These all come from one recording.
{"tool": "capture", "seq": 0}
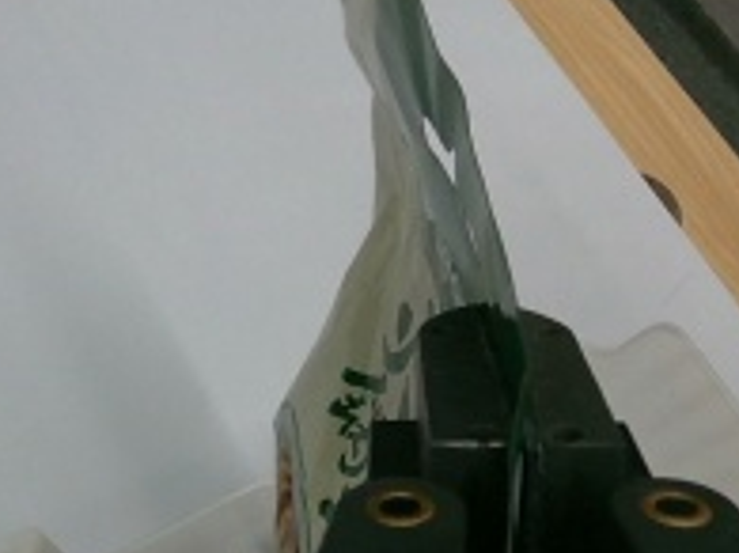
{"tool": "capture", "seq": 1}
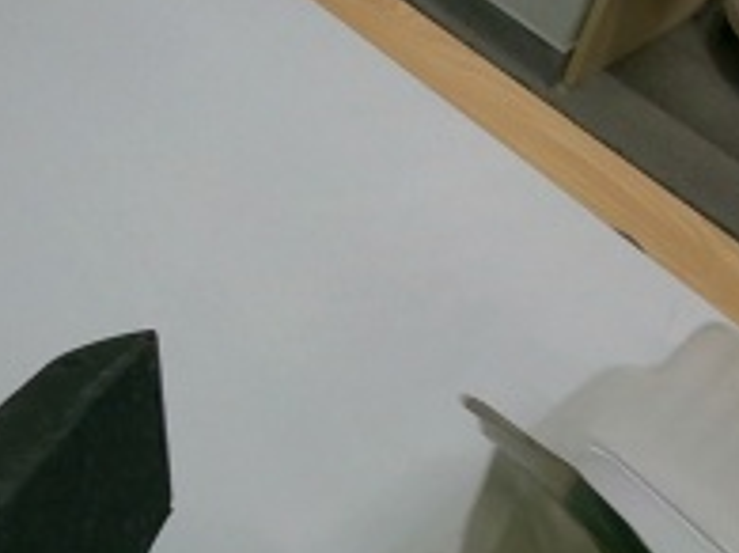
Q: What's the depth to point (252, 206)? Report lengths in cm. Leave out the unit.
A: 42.7
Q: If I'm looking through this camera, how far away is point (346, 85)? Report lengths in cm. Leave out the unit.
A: 50.9
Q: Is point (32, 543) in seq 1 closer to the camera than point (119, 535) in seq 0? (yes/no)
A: yes
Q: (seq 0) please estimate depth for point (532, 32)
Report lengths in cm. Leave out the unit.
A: 49.9
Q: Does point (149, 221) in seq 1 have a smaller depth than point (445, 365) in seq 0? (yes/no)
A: no
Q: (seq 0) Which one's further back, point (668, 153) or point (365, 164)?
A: point (668, 153)
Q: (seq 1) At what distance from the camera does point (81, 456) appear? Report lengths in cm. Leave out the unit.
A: 7.6
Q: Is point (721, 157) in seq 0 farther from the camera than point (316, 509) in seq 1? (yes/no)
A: yes
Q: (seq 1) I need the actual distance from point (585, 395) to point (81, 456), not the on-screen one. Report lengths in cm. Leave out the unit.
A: 27.1
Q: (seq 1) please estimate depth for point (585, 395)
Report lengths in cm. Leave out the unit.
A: 32.1
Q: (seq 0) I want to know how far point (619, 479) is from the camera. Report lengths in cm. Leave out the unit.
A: 7.9
